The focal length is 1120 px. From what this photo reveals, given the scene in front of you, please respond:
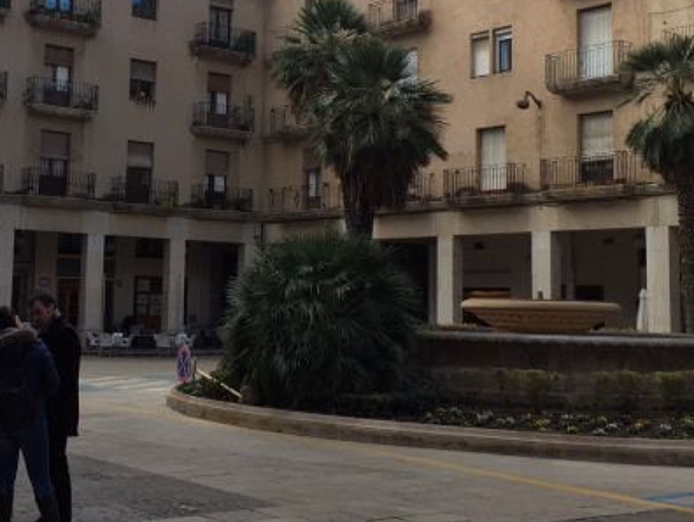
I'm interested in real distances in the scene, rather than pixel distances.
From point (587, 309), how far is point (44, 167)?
26208 millimetres

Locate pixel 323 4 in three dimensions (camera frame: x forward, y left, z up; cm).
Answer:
(2966, 62, 683)

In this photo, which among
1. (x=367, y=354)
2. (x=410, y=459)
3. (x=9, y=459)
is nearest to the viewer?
(x=9, y=459)

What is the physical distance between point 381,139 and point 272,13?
2361cm

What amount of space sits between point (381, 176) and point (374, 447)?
35.7ft

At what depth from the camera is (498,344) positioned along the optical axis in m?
16.1

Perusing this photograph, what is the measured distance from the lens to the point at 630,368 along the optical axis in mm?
15803

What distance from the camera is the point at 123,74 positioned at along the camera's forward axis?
135 ft

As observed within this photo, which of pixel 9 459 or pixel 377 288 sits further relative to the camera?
pixel 377 288

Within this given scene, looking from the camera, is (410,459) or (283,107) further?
(283,107)

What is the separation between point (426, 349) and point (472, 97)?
2175 centimetres

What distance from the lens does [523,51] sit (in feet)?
117

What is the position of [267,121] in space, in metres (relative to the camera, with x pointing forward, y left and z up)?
(45.31, 3.22, 5.65)

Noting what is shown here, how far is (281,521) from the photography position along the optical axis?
8984 mm

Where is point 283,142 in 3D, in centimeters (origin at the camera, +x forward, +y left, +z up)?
(4472, 255, 472)

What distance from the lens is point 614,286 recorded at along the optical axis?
3639cm

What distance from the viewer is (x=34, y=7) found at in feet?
125

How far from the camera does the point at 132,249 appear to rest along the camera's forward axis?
4447 cm

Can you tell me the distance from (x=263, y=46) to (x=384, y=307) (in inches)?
1233

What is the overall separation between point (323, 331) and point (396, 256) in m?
2.31

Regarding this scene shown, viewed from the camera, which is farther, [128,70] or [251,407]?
[128,70]

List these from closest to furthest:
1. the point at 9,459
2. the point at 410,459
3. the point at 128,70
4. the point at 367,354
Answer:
the point at 9,459 < the point at 410,459 < the point at 367,354 < the point at 128,70

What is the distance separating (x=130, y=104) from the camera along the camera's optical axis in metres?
41.4
